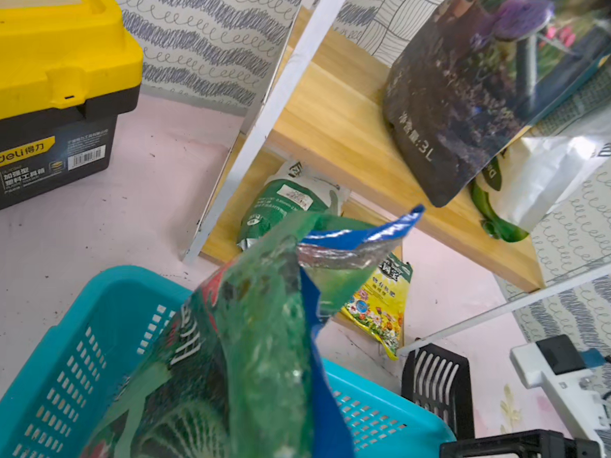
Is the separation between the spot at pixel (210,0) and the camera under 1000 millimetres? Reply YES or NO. YES
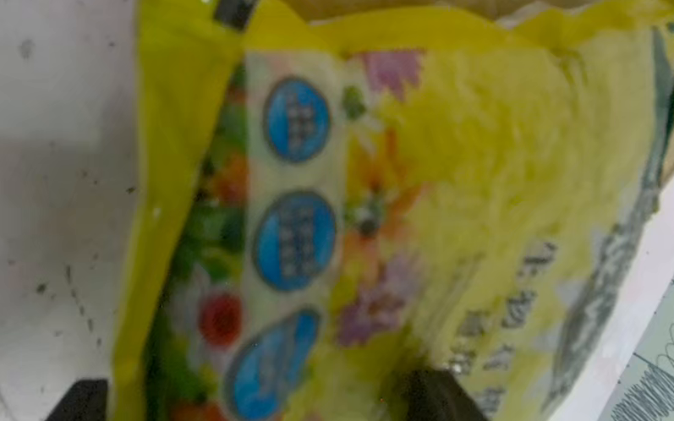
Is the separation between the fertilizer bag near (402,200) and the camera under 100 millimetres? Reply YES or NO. YES
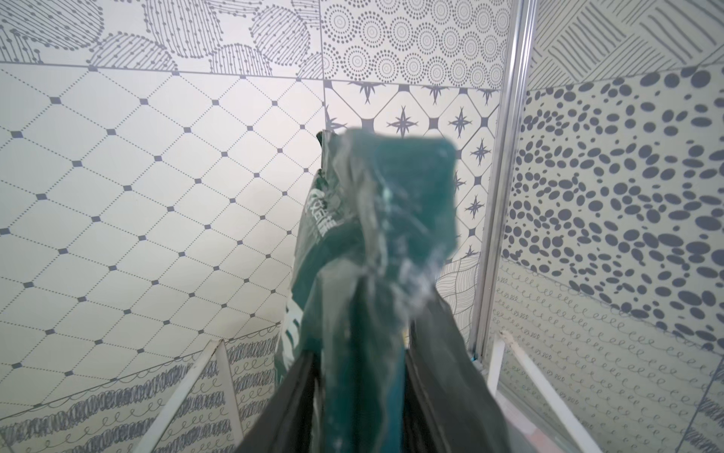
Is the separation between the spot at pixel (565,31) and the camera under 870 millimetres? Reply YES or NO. YES
